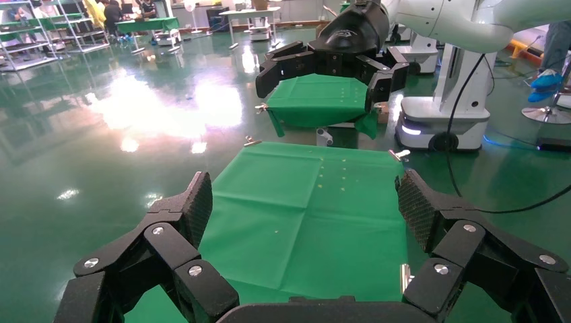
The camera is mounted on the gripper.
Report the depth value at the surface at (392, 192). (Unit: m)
0.717

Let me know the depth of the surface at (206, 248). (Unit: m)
0.610

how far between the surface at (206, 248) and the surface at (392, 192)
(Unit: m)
0.461

